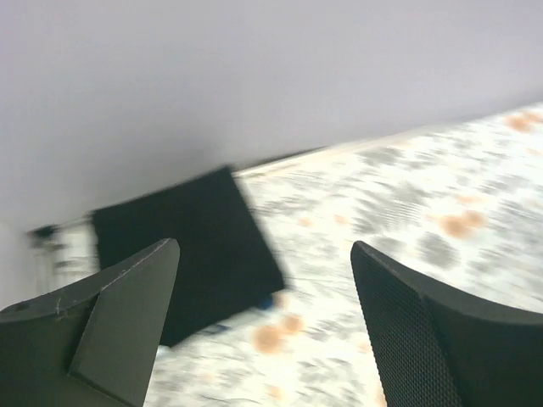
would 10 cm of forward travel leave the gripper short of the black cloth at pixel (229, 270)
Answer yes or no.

Yes

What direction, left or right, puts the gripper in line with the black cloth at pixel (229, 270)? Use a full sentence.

Relative to my fingers, the black cloth at pixel (229, 270) is on my left.

